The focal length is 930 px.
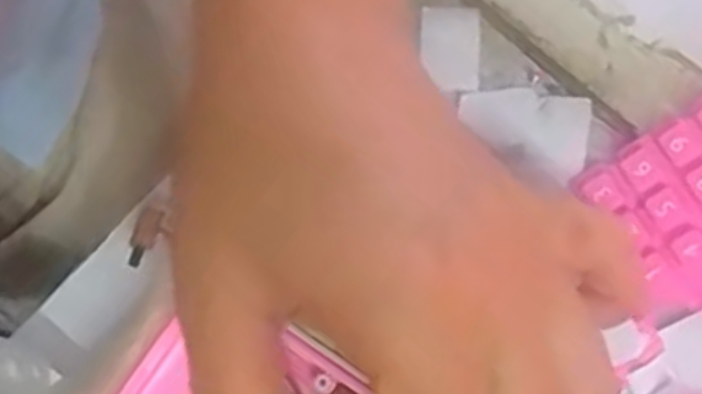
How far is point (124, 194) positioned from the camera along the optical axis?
15.52 inches

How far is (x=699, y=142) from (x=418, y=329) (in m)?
0.141

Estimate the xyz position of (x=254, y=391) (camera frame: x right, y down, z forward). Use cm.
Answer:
(-2.1, 4.3, 21.2)

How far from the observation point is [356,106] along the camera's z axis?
0.206 metres

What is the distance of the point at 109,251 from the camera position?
1.041ft

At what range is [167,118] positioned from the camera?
39.5 cm

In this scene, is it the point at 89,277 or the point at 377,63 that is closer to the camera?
the point at 377,63

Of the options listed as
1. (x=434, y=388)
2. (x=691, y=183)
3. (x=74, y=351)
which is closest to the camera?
(x=434, y=388)

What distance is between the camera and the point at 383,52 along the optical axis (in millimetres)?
217

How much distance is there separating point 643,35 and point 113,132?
0.215 m

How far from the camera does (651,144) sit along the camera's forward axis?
290 millimetres

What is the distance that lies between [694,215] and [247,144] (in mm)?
154

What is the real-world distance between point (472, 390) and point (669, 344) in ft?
0.407

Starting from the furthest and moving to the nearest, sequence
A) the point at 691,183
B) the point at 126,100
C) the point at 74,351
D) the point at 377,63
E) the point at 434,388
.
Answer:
the point at 126,100
the point at 74,351
the point at 691,183
the point at 377,63
the point at 434,388

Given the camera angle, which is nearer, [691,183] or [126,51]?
[691,183]

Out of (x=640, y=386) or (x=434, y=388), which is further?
(x=640, y=386)

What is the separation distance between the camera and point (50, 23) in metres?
0.369

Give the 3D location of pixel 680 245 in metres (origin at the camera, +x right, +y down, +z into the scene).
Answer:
(0.102, 0.015, 0.282)

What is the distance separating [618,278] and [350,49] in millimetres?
92

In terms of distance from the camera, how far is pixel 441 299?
0.615ft

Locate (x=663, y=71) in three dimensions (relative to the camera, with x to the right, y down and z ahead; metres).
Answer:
(0.104, -0.042, 0.301)

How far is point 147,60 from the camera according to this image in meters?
0.393
